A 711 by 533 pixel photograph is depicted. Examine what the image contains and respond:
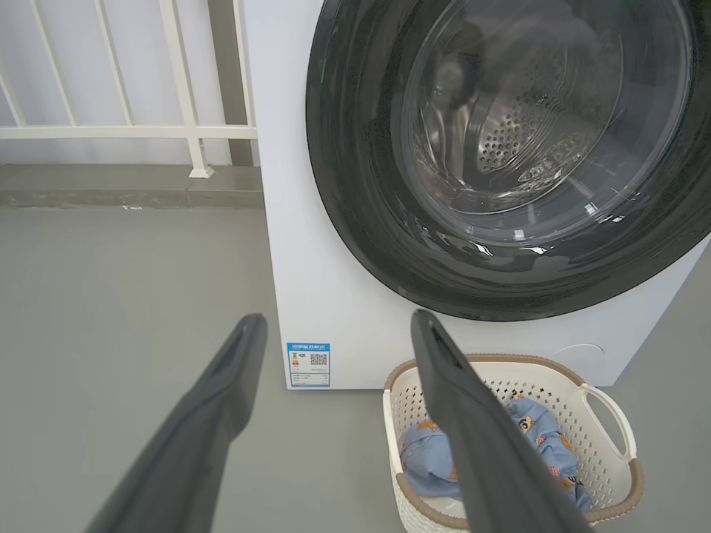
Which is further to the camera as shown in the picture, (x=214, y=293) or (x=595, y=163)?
(x=214, y=293)

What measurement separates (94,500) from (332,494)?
31.1cm

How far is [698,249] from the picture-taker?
47.9cm

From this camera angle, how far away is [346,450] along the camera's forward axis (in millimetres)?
541

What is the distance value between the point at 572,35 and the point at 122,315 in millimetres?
875

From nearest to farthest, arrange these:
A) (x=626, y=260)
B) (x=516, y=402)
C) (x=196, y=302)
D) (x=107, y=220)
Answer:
(x=626, y=260) → (x=516, y=402) → (x=196, y=302) → (x=107, y=220)

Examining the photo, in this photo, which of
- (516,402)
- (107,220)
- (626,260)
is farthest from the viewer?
(107,220)

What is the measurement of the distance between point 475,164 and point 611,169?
0.159 m

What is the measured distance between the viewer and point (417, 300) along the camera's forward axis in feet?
1.514

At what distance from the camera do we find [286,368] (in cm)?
56.6

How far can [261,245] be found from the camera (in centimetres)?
100.4

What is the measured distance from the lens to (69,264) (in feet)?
2.938

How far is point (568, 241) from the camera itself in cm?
44.4

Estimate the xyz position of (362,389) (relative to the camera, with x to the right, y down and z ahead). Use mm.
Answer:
(11, 212, 628)

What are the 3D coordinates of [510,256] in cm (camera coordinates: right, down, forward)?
(18.8, -1.1, 44.9)

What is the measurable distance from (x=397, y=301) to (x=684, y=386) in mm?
600

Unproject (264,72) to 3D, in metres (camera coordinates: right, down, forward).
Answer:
(-0.085, -0.181, 0.335)

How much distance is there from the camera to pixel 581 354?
0.586 m

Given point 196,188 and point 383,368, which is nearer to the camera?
point 383,368

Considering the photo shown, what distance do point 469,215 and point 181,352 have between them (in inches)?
22.19

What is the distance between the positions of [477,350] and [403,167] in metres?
0.315

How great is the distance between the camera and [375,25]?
11.92 inches

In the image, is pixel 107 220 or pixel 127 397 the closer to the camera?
pixel 127 397
